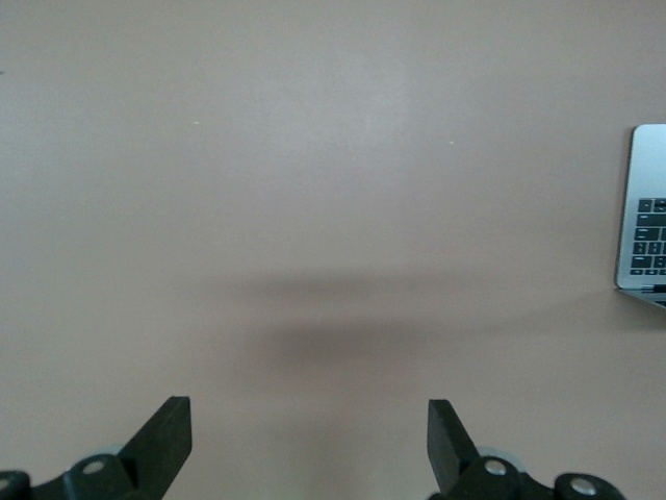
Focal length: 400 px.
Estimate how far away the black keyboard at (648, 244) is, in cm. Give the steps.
Actual size ≈ 10.0 cm
Opposite edges: (648, 199), (648, 275)
Size in pixels = 275 - 199 = 76 px
Depth = focal length * actual size / size in pixels = 400 * 10.0 / 76 = 52.6 cm
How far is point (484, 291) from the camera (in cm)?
54.2
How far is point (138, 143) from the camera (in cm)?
52.3
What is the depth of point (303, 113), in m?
0.510
